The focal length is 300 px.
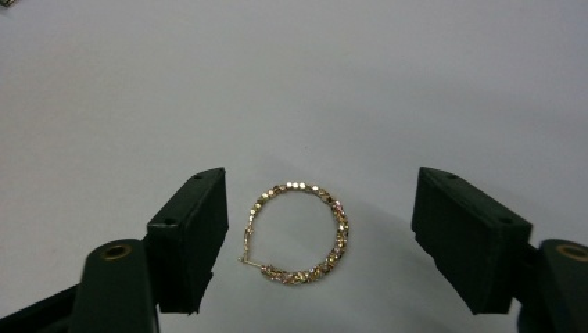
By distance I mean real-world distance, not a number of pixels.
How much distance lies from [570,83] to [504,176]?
0.07 meters

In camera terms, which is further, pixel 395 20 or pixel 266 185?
pixel 395 20

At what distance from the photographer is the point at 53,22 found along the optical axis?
229mm

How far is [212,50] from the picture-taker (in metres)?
0.19

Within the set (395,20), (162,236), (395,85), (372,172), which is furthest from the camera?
(395,20)

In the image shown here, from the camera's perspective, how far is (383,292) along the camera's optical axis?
0.373 ft

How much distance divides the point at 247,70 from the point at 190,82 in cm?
3.5

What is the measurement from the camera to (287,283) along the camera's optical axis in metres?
0.12

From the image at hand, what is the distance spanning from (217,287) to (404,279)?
0.243 feet

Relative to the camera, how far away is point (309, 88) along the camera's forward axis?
166mm

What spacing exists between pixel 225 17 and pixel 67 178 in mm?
139

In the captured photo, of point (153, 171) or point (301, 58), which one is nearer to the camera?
point (153, 171)

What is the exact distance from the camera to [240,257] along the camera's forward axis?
0.13 meters

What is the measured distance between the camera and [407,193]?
131mm

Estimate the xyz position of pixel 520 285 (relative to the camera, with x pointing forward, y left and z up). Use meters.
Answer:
(0.066, -0.050, -0.026)

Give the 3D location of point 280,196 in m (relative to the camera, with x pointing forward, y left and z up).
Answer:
(0.137, 0.006, -0.014)

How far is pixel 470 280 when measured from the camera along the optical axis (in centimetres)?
7.3

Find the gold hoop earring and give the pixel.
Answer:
(301,233)
